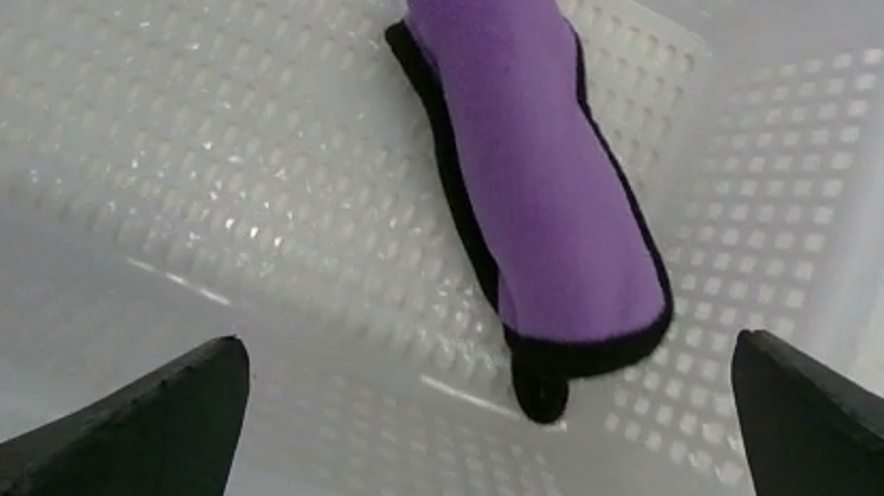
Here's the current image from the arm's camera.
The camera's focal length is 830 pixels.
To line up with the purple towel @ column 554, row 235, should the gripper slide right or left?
right
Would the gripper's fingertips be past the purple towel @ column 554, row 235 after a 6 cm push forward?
no
